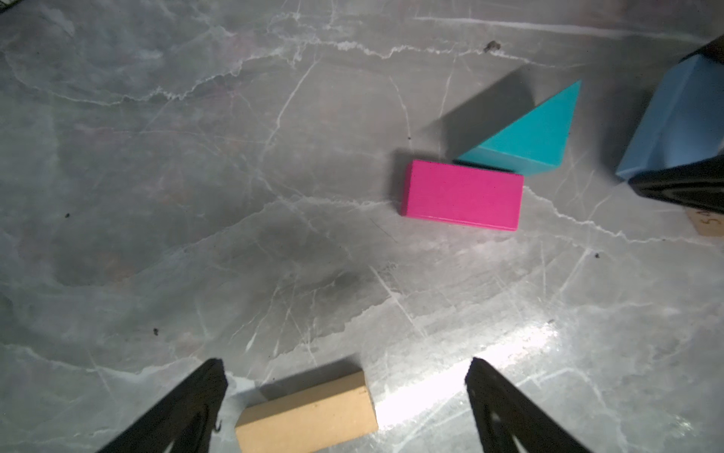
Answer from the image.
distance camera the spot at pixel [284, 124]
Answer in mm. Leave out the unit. 151
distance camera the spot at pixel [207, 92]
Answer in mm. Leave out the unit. 152
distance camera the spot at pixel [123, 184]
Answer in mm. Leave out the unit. 152
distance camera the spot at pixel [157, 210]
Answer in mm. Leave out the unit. 151
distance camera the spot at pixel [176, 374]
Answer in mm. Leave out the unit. 151
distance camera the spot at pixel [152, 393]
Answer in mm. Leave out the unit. 151
